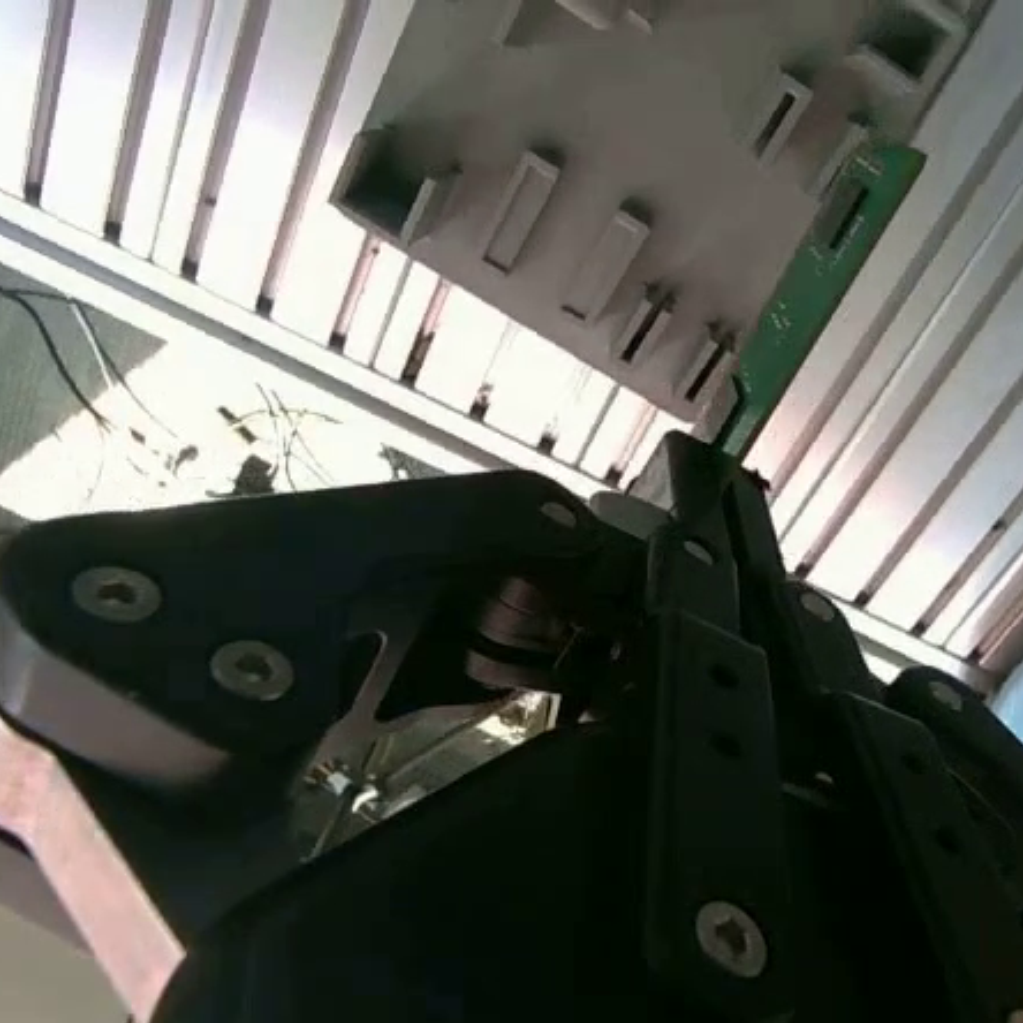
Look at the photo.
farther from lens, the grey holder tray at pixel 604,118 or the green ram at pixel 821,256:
The grey holder tray.
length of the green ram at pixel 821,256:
6cm.
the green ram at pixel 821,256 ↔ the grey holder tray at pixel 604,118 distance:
28cm.
